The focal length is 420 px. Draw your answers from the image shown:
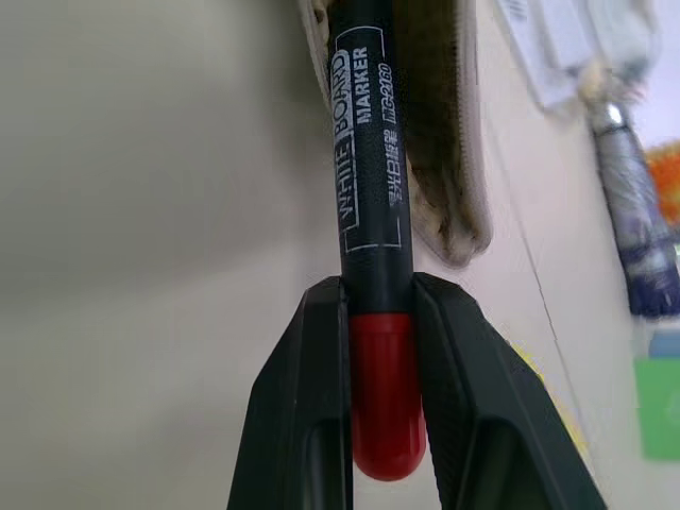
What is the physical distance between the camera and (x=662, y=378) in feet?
1.391

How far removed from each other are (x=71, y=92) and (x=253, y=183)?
5.6cm

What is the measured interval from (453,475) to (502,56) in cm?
33.9

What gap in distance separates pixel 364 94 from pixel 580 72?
0.309 meters

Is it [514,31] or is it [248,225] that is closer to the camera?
[248,225]

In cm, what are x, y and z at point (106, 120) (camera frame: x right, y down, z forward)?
(-6.0, -3.5, 10.9)

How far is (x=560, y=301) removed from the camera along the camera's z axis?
0.325m

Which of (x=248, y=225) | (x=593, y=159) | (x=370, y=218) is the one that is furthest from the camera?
(x=593, y=159)

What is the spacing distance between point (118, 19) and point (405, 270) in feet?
0.347

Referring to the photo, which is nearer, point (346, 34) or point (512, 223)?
point (346, 34)

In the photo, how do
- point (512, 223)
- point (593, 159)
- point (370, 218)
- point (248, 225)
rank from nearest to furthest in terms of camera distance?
point (370, 218)
point (248, 225)
point (512, 223)
point (593, 159)

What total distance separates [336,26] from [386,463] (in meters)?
0.100

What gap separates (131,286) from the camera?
10.6 centimetres

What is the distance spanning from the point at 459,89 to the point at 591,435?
332 millimetres

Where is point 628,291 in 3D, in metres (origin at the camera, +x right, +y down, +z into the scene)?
(0.322, 0.041, 0.457)

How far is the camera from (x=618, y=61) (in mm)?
305

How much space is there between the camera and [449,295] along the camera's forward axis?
83mm

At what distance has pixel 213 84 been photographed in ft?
0.443

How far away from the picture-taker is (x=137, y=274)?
0.108m

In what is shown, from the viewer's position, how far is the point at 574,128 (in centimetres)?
41.8

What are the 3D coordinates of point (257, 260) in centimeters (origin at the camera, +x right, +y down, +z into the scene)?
(-2.5, 0.2, 13.5)

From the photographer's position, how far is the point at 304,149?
0.158 m

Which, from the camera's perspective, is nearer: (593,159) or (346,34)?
(346,34)
